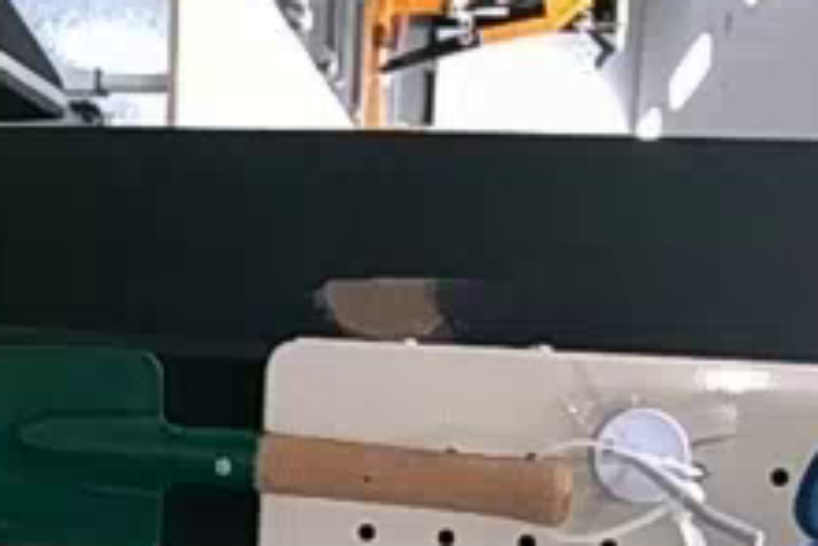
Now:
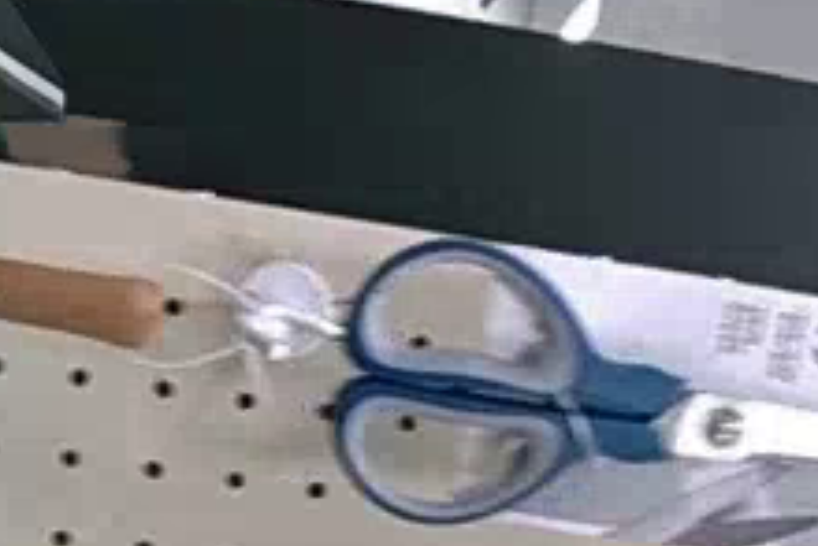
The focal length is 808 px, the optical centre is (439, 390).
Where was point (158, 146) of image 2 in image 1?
[488, 303]
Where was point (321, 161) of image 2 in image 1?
[646, 299]
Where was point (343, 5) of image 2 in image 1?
[652, 146]
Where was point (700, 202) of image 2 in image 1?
out of view
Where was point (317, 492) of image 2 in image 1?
out of view
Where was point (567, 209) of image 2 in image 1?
out of view
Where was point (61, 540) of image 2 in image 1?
out of view
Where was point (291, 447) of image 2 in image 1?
out of view
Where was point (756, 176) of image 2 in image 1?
out of view
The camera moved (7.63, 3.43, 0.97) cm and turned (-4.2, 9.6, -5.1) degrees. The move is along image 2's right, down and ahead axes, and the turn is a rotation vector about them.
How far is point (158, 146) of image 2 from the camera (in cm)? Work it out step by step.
In image 1: (488, 303)
Lens distortion: small
Corrected for the turn = (488, 303) rotated by (4.2, -9.6, 5.1) degrees = (362, 241)
Shift in x = 362 − 158 = 204 px
Pixels from centre = 362 − 439 = -77 px
Depth = (focal length × move right − pixels from centre × move ahead) / shift = (808 × 7.63 − (-77) × 0.97) / 204 = (6165.04 − (-74.69)) / 204 = 6239.73 / 204 = 30.6 cm
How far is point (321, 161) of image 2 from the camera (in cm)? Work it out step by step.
In image 1: (646, 299)
Lens distortion: small
Corrected for the turn = (646, 299) rotated by (4.2, -9.6, 5.1) degrees = (518, 254)
Shift in x = 518 − 321 = 197 px
Pixels from centre = 518 − 439 = 79 px
Depth = (focal length × move right − pixels from centre × move ahead) / shift = (808 × 7.63 − 79 × 0.97) / 197 = (6165.04 − 76.63) / 197 = 6088.41 / 197 = 30.9 cm
